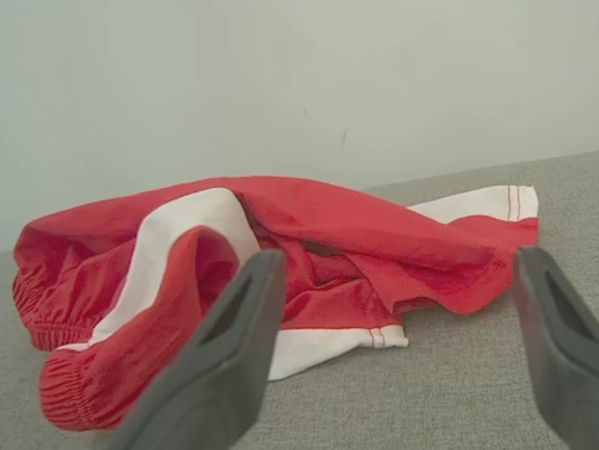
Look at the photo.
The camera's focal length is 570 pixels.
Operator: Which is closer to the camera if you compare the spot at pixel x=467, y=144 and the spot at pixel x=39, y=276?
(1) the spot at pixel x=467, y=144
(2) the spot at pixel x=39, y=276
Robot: 2
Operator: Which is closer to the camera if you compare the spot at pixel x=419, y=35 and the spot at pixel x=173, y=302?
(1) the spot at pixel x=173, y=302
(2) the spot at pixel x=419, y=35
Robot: 1
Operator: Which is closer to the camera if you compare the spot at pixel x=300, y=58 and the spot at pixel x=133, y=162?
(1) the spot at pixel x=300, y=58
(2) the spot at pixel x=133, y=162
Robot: 1
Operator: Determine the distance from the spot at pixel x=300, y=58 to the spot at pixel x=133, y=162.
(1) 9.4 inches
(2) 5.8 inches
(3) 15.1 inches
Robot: 1
